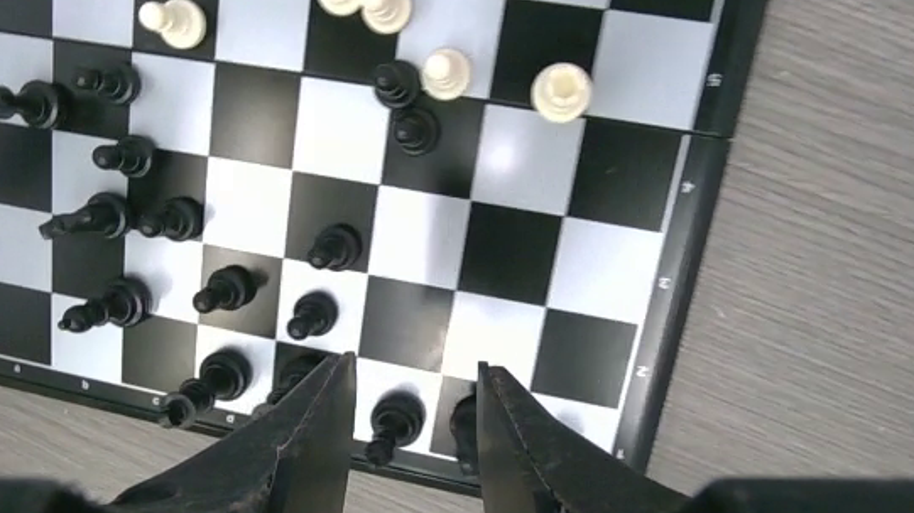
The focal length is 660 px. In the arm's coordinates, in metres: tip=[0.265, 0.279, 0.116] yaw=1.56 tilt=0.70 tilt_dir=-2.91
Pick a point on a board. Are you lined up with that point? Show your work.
Board: at (533, 248)
Going straight down, the gripper lands at: (464, 303)
Offset right in the picture ≈ 0.022 m
Offset up in the picture ≈ 0.019 m
Picture right, in the arm's axes = (cos(yaw), sin(yaw)) = (cos(1.56), sin(1.56)) = (0.011, 1.000)
Picture up, in the arm's axes = (-sin(yaw), cos(yaw)) = (-1.000, 0.011)
Move = offset right × picture right + offset up × picture up = 0.022 × (0.011, 1.000) + 0.019 × (-1.000, 0.011) = (-0.019, 0.022) m
Target = tip + move = (0.265, 0.279) + (-0.019, 0.022) = (0.246, 0.301) m
Distance to move = √((-0.019)² + 0.022²) = 0.029 m
Lined up (within 0.02 m)? 0.029 ≥ 0.02, so no
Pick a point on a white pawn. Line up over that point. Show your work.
White pawn: at (176, 19)
Going straight down, the gripper lands at: (464, 303)
Offset right in the picture ≈ -0.096 m
Offset up in the picture ≈ 0.093 m
Picture right, in the arm's axes = (cos(yaw), sin(yaw)) = (cos(1.56), sin(1.56)) = (0.011, 1.000)
Picture up, in the arm's axes = (-sin(yaw), cos(yaw)) = (-1.000, 0.011)
Move = offset right × picture right + offset up × picture up = -0.096 × (0.011, 1.000) + 0.093 × (-1.000, 0.011) = (-0.094, -0.095) m
Target = tip + move = (0.265, 0.279) + (-0.094, -0.095) = (0.171, 0.184) m
Distance to move = √((-0.094)² + (-0.095)²) = 0.134 m
Lined up before moving (within 0.02 m)? 0.134 ≥ 0.02, so no
